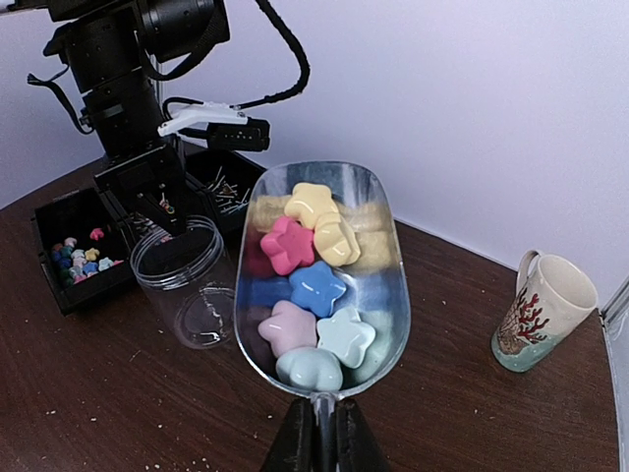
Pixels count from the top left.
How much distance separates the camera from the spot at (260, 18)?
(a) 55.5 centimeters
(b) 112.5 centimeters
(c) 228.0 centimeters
(a)
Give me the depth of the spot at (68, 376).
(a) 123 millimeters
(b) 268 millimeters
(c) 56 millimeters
(b)
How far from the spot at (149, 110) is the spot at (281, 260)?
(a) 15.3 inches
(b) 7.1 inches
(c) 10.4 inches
(b)
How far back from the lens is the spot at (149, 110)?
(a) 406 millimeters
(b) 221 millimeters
(b)
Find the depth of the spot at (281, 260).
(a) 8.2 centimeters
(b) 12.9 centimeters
(b)
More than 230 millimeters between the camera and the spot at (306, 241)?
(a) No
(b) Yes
(a)
